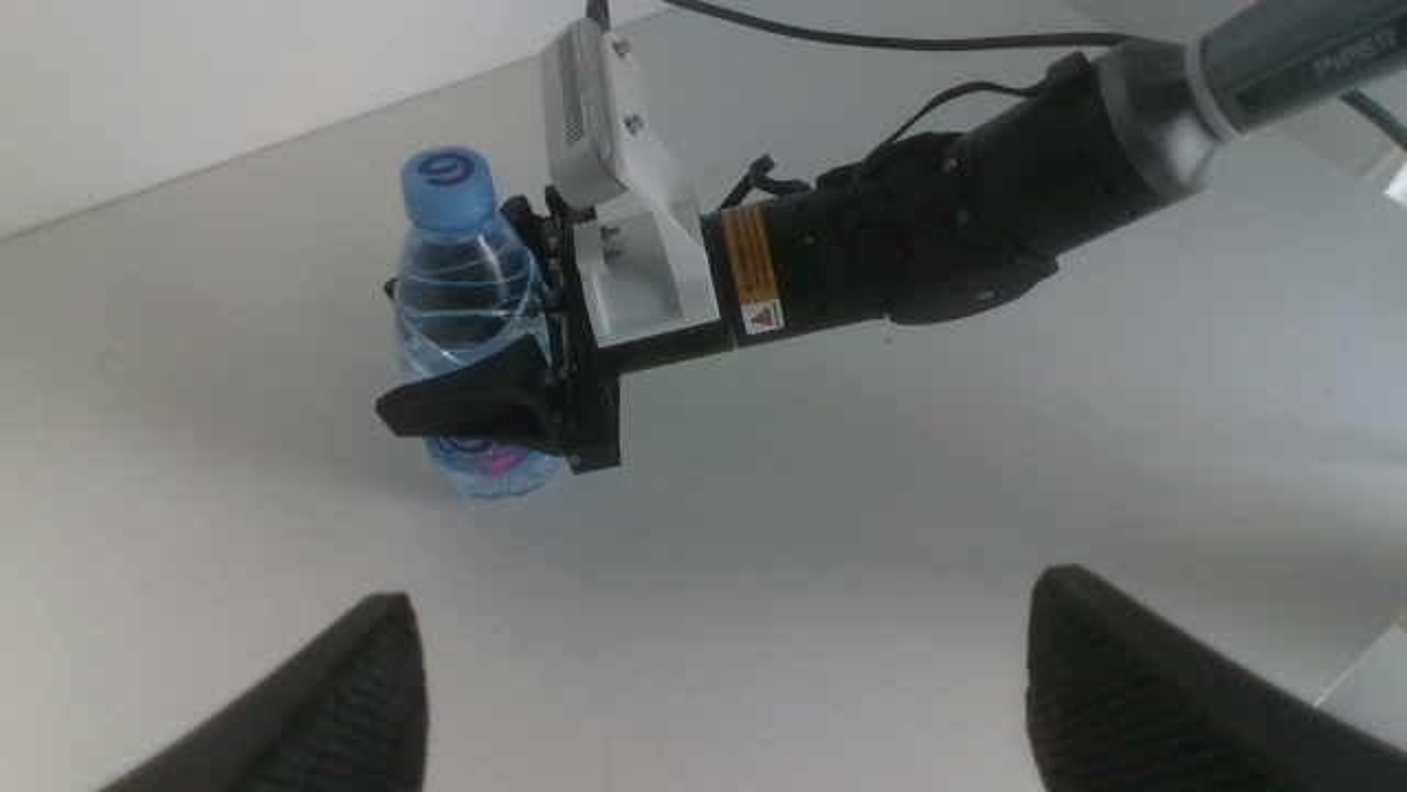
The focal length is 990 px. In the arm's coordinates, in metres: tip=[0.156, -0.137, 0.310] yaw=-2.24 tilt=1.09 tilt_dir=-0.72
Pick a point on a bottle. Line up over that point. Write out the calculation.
Bottle: pixel (471, 287)
Going straight down, the gripper lands: below the image
Gap right in the image ≈ -0.078 m
Gap up in the image ≈ 0.232 m
Image right, in the arm's axes = (cos(yaw), sin(yaw)) = (cos(-2.24), sin(-2.24)) = (-0.620, -0.784)
Image up, in the arm's axes = (-sin(yaw), cos(yaw)) = (0.784, -0.620)
Move = gap right × image right + gap up × image up = -0.078 × (-0.620, -0.784) + 0.232 × (0.784, -0.620) = (0.230, -0.083) m
Target = tip + move = (0.156, -0.137) + (0.230, -0.083) = (0.386, -0.220) m
Distance to move = √(0.230² + (-0.083)²) = 0.245 m
Lined up before moving (within 0.02 m)? 0.245 ≥ 0.02, so no
